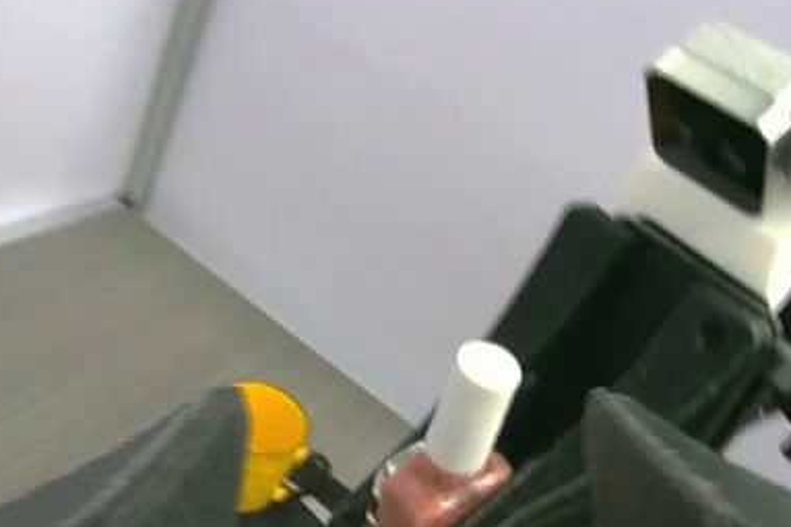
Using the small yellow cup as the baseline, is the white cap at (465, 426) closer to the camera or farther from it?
Closer

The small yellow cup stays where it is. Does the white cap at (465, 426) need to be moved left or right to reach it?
Left

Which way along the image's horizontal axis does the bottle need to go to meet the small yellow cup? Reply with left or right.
Left

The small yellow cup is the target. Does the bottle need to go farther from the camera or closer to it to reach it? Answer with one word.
Farther

